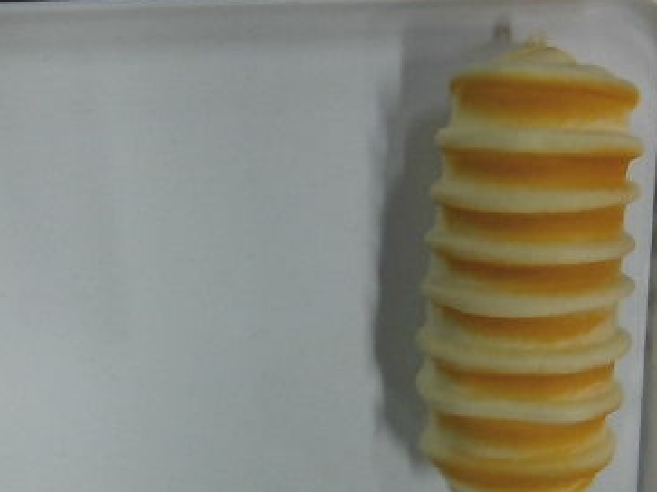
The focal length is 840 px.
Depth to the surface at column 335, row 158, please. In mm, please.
279 mm

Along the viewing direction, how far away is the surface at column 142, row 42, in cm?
26.5 cm

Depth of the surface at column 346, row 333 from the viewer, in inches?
11.5 in

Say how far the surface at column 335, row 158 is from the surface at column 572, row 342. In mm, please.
96 mm

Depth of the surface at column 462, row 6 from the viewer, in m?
0.269 m

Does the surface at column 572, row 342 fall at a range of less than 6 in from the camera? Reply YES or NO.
NO

